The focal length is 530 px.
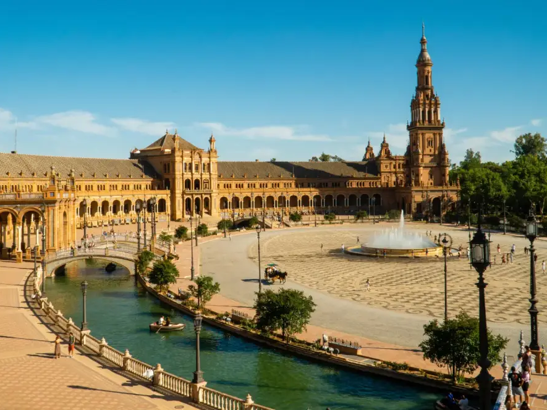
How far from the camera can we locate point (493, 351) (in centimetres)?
2275

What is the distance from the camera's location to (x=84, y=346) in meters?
28.7

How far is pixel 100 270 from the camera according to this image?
2357 inches

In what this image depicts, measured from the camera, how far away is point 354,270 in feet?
178

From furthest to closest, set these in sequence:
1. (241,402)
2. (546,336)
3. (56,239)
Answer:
1. (56,239)
2. (546,336)
3. (241,402)

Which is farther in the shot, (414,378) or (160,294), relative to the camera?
(160,294)

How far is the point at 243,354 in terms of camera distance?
3020 centimetres

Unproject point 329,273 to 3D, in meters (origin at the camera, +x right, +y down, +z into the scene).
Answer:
(5.52, 6.78, 52.28)

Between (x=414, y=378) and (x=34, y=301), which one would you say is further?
(x=34, y=301)

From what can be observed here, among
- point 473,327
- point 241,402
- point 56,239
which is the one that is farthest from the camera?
point 56,239

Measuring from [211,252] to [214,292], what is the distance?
2950 centimetres

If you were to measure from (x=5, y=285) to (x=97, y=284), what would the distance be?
907 centimetres

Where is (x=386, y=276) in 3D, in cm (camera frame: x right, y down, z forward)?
(1075, 685, 5010)

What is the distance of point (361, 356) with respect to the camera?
90.6 feet

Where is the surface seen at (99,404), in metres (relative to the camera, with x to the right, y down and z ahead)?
(-6.76, 7.73, 20.43)

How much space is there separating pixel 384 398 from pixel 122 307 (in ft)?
81.2

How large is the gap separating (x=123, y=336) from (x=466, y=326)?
21421mm

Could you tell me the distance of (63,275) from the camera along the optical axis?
184ft

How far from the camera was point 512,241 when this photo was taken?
249 ft

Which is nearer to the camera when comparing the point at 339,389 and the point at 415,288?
the point at 339,389

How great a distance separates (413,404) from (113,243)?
155 ft

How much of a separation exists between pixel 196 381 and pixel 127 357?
4997mm

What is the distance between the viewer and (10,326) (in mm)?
31599
